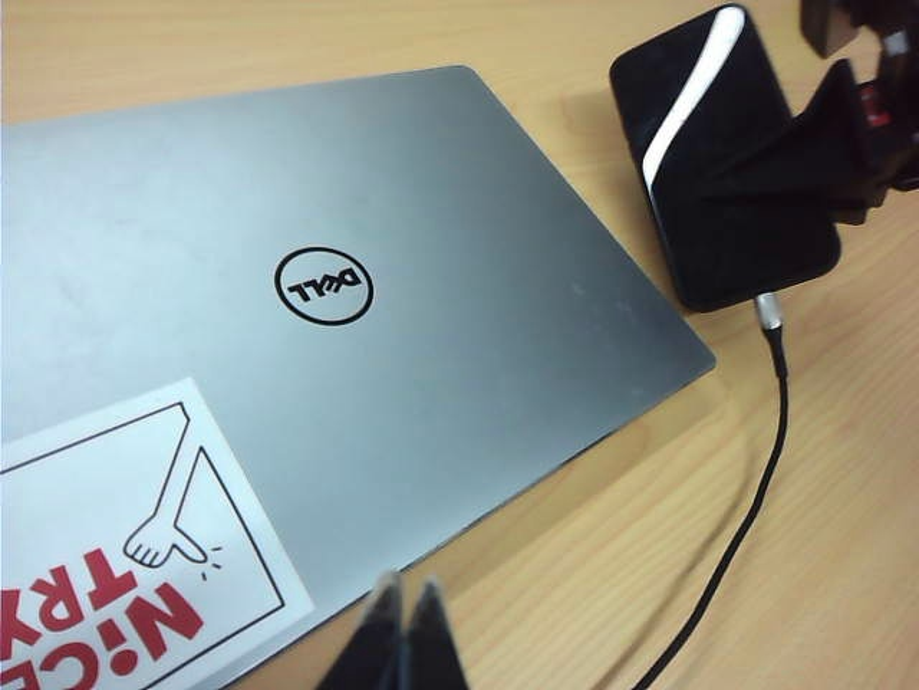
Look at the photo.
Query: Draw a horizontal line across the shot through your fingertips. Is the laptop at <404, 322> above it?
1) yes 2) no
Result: 1
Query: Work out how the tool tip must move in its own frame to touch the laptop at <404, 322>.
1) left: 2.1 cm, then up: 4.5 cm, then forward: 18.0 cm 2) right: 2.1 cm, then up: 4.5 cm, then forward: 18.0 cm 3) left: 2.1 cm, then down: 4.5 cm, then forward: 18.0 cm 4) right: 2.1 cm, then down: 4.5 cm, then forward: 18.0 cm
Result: 3
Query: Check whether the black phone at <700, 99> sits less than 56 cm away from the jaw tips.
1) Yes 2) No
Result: 1
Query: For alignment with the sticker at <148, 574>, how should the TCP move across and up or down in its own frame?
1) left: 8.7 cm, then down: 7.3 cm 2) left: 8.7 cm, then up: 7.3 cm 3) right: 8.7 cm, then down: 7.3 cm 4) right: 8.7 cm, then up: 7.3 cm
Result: 1
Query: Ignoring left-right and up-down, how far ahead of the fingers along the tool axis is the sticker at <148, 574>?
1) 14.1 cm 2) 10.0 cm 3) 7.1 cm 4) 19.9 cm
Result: 3
